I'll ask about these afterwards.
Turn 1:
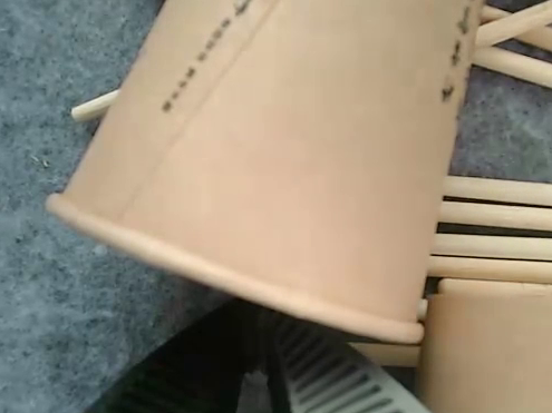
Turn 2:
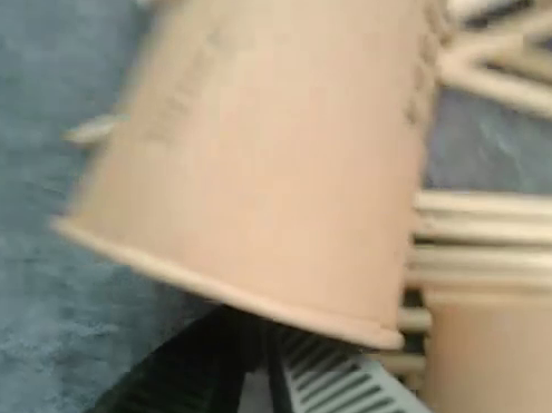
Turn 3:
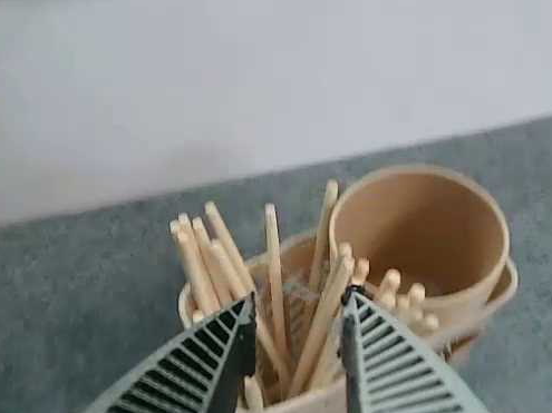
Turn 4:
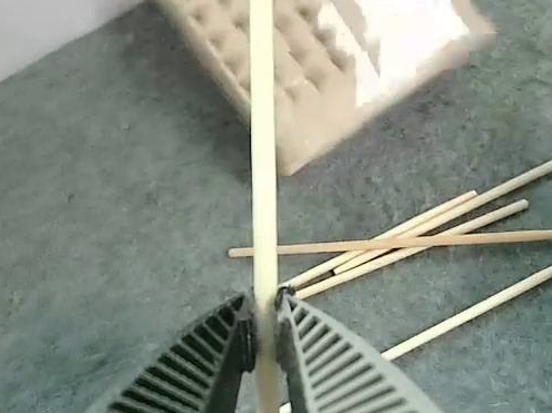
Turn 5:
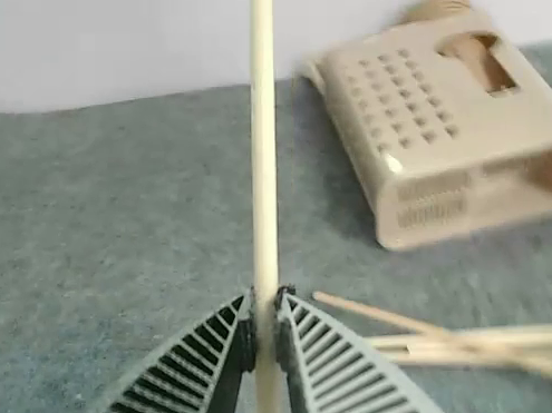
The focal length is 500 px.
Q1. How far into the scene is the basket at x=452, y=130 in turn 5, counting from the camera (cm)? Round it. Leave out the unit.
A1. 33

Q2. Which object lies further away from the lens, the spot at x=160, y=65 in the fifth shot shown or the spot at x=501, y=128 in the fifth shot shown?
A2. spot at x=160, y=65 in the fifth shot shown

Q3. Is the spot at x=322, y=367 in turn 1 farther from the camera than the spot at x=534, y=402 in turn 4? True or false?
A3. False

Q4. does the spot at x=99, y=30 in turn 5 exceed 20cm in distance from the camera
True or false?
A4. True

